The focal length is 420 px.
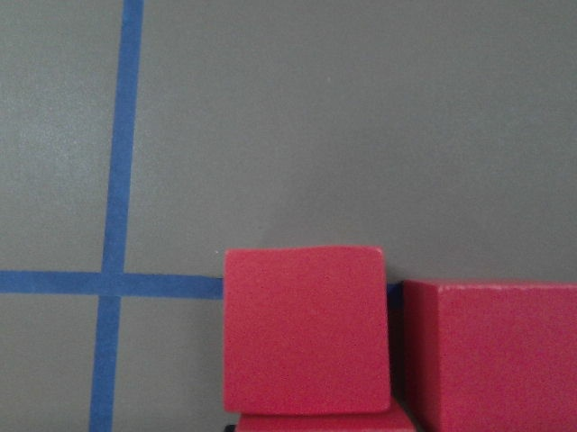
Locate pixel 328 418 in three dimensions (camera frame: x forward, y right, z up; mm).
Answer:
(129, 12, -62)

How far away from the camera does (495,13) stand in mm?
187

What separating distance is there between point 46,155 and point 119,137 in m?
0.04

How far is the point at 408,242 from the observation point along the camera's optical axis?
17.8cm

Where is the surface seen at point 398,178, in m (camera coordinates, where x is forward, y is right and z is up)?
(0.182, 0.048, 0.017)

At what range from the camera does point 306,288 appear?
13.0cm

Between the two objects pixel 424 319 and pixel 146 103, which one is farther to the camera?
pixel 146 103

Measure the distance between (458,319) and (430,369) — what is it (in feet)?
0.07

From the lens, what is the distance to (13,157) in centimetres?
19.4

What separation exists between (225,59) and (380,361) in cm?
14.6

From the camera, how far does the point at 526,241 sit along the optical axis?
6.90 inches

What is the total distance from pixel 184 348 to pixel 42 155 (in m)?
0.11

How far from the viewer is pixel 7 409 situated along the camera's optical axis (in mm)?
181

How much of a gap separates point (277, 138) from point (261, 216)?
0.118ft

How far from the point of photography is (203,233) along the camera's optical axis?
184 millimetres

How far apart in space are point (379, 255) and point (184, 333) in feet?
0.32

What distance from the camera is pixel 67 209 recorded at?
0.19 metres

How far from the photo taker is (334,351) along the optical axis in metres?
0.13

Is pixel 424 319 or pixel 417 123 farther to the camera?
pixel 417 123

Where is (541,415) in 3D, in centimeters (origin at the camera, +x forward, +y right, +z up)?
(12.1, 7.4, -5.8)
